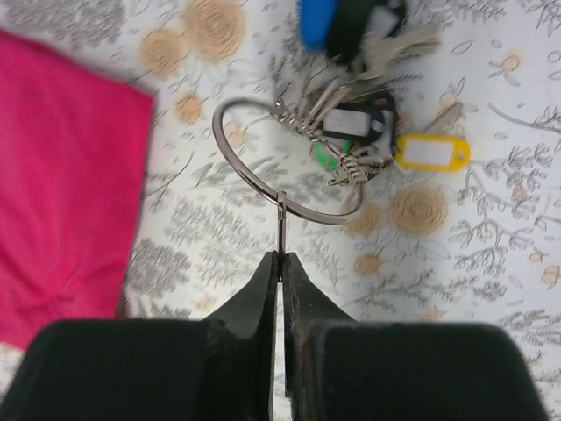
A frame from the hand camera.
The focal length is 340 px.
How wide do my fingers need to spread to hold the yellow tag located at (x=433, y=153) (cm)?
The estimated width of the yellow tag located at (x=433, y=153) is 2.3 centimeters.
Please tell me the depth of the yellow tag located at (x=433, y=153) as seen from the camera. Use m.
The yellow tag located at (x=433, y=153) appears at a camera distance of 0.223 meters.
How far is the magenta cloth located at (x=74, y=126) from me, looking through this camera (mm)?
The z-distance from the camera to the magenta cloth located at (x=74, y=126) is 237 millimeters.
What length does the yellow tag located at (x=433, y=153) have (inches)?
At full length, the yellow tag located at (x=433, y=153) measures close to 1.8 inches.
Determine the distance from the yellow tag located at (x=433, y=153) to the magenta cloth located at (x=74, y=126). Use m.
Straight-line distance, the yellow tag located at (x=433, y=153) to the magenta cloth located at (x=74, y=126): 0.244 meters.
